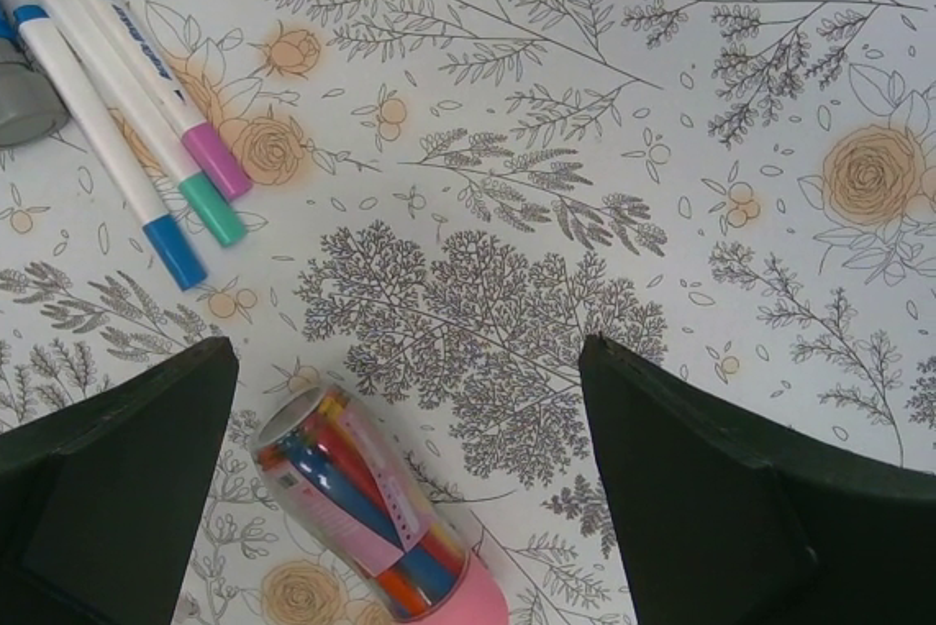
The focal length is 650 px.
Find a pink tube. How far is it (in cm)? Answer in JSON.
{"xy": [381, 532], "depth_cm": 24.0}
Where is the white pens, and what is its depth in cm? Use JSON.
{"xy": [135, 114], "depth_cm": 24.3}
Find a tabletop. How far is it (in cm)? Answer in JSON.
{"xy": [543, 163], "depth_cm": 25.5}
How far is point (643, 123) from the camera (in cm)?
25.1
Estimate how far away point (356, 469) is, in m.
0.237
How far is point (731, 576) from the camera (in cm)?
7.9
